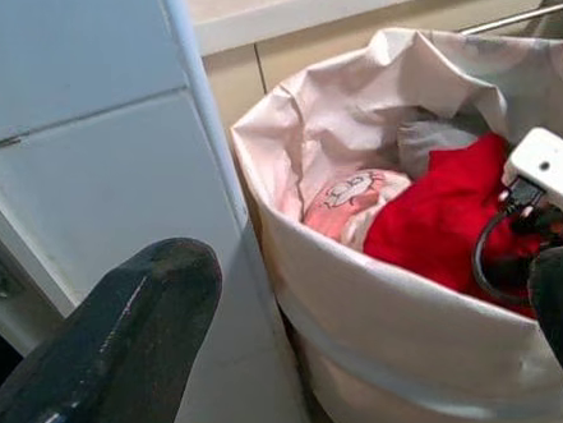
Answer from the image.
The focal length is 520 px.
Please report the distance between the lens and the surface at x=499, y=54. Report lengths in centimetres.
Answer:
49.5 centimetres
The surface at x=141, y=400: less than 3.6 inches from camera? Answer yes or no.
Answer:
yes
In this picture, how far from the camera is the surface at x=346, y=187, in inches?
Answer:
21.5 inches
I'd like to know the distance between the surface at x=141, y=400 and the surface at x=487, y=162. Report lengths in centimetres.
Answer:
47.0 centimetres
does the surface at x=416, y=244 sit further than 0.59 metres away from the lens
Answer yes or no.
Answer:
no
